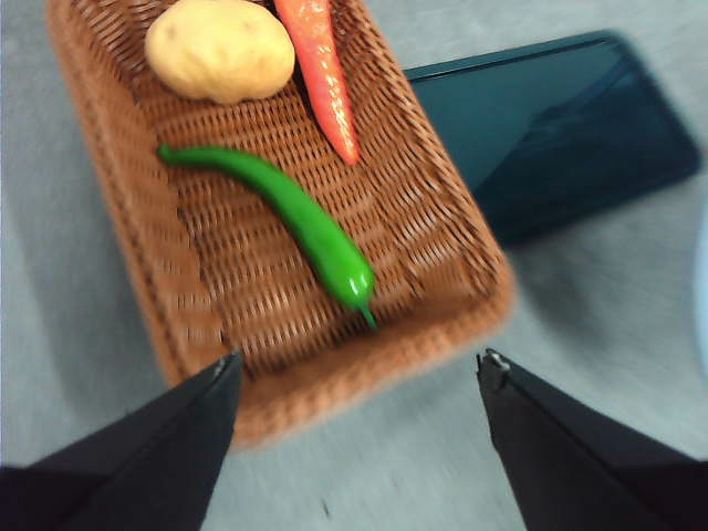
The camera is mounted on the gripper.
1. I'd like to know the distance between pixel 148,366 and pixel 449,187.
Options: 8.2 inches | 4.0 inches
8.2 inches
2. How far does the camera sit from pixel 476,461?
Options: 22.6 inches | 12.3 inches | 41.6 inches | 6.7 inches
12.3 inches
3. At what distance from the camera does pixel 489,99 appear?
Options: 16.4 inches | 98.1 inches | 29.8 inches | 54.0 inches
16.4 inches
4. how far away is pixel 148,366 from the camera in this shot
Options: 1.4 inches | 5.7 inches | 11.5 inches | 2.8 inches
11.5 inches
5. Is pixel 449,187 more in the foreground than pixel 214,436?
Options: No | Yes
No
6. I'm checking: pixel 511,346 further than 8 inches from the camera?
Options: No | Yes
Yes
